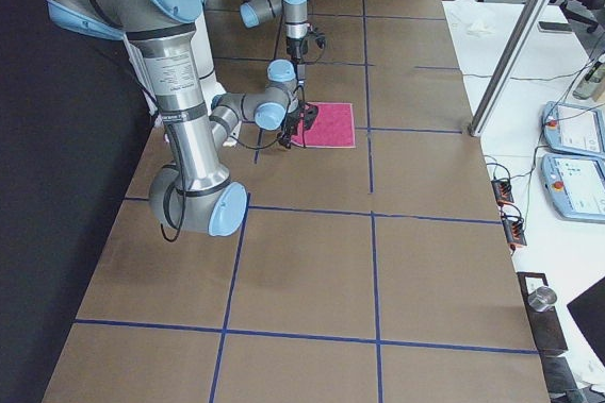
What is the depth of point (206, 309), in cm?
105.9
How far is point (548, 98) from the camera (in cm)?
175.3
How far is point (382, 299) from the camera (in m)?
1.078
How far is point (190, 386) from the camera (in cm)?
94.7
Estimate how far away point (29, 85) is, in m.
0.903
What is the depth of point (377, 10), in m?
1.973
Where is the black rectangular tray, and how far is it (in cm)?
(549, 335), 105.8 cm
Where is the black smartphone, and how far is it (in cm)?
(548, 26), 206.5 cm
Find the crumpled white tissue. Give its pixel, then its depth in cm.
(479, 31), 203.8 cm
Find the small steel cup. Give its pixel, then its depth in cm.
(542, 299), 109.7 cm
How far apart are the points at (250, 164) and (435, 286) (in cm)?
71.7
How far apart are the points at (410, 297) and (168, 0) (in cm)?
88.7
